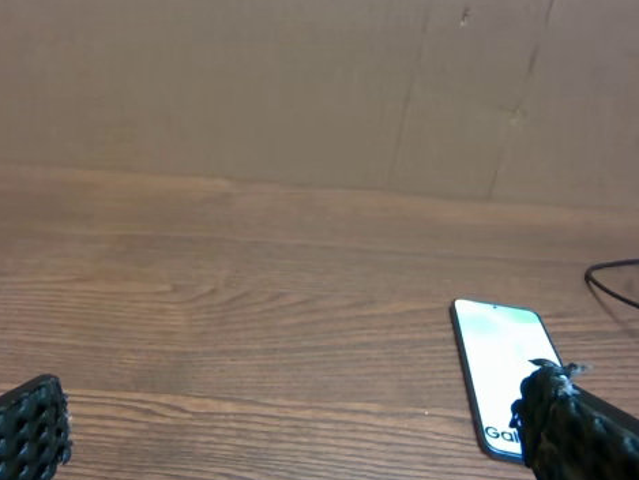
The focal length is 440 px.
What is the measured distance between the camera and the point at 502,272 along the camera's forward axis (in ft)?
1.598

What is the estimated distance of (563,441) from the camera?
0.266ft

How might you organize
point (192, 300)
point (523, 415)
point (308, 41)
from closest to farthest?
point (523, 415), point (192, 300), point (308, 41)

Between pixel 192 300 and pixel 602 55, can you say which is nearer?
pixel 192 300

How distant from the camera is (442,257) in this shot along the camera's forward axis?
1.632 feet

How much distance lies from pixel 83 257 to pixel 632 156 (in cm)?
71.2

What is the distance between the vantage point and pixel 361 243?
50.3cm

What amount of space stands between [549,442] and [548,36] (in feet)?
1.987

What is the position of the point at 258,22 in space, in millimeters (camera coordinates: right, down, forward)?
(-75, -262, 528)

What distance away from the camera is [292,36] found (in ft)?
1.768

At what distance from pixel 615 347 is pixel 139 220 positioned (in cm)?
47.8

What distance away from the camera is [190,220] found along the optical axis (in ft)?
1.637

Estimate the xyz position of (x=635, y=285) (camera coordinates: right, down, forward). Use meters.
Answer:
(0.333, 0.049, 0.496)

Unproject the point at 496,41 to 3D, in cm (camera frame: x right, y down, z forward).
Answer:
(21.6, -24.3, 56.2)

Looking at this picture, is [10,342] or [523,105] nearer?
[10,342]

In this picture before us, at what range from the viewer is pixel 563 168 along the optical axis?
64.7 cm

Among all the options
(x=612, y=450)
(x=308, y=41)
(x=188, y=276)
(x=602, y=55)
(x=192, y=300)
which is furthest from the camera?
(x=602, y=55)

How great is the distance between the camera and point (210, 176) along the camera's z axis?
613 millimetres

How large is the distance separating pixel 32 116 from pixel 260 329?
0.455 meters

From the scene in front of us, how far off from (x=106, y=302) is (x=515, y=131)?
54.8 centimetres

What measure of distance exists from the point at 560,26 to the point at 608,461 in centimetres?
61.9

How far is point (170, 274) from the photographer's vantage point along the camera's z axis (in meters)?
0.405

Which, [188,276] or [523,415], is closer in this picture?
[523,415]
